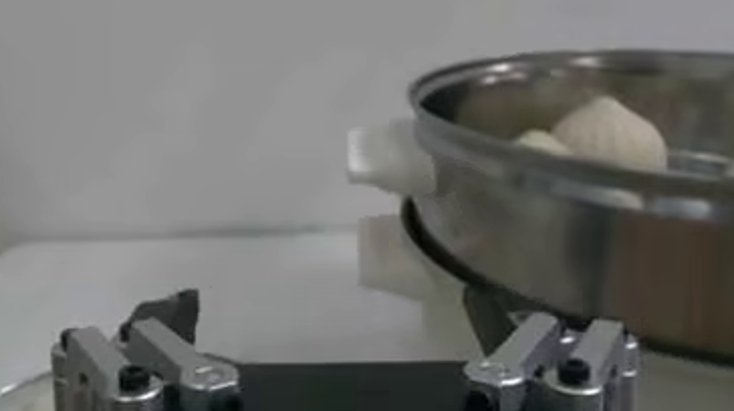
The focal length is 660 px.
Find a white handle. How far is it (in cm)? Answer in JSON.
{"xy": [388, 164], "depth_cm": 34.4}
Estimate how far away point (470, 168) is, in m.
0.303
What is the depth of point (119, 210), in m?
0.733
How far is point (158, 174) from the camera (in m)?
0.722
